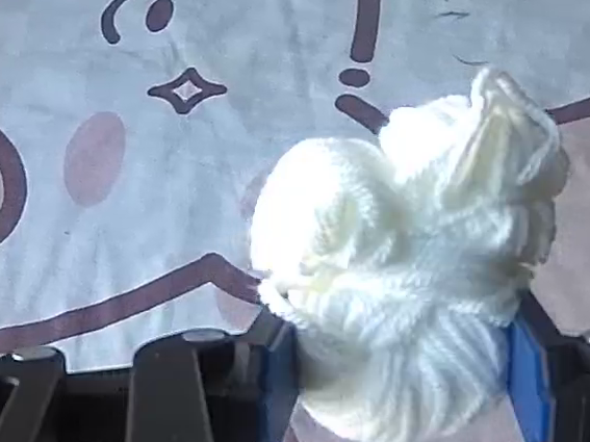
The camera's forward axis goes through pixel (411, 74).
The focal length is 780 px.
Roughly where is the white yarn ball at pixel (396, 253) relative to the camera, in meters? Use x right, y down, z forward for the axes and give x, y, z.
(-0.001, 0.022, 0.130)
